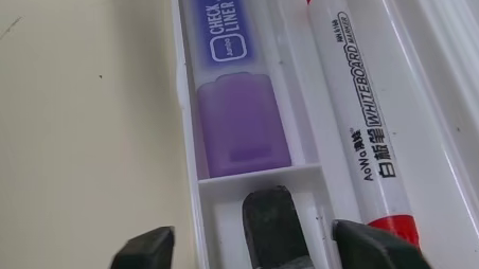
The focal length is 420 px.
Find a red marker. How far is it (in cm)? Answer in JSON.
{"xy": [379, 187], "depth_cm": 12.2}
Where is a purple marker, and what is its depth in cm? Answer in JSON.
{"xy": [245, 140], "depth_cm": 13.0}
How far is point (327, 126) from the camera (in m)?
0.143
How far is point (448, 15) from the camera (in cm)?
14.6
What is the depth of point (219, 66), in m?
0.139
